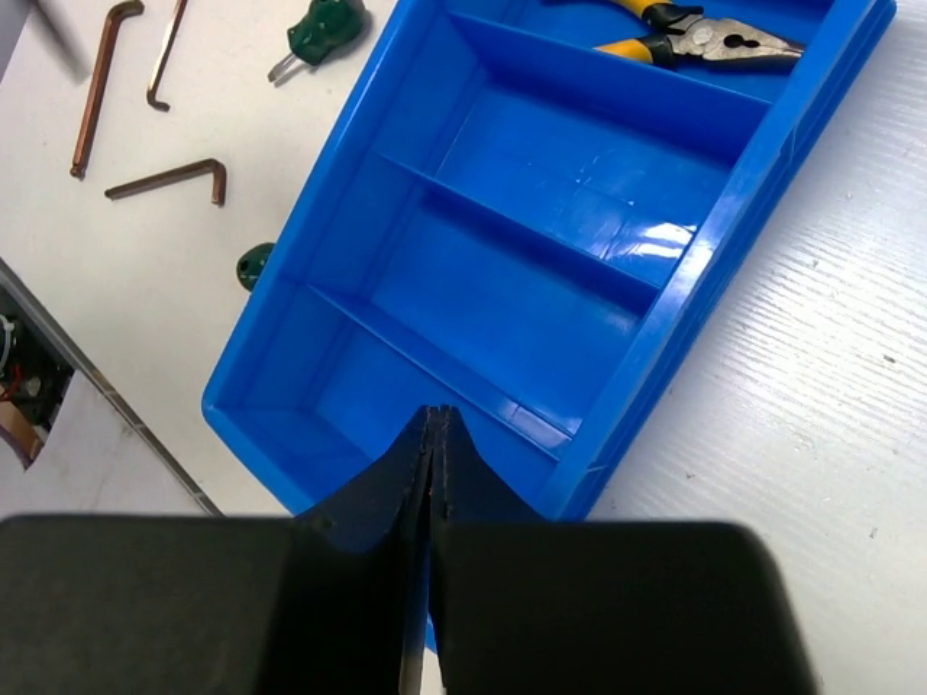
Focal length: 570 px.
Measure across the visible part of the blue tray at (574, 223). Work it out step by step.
Physical span: about 20.3 cm
Edges: (346, 105), (701, 323)
Span in pixels = sqrt((701 - 346)^2 + (323 - 105)^2) = 417 px
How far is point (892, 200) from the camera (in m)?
0.24
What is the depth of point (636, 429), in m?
0.25
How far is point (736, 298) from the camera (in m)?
0.27
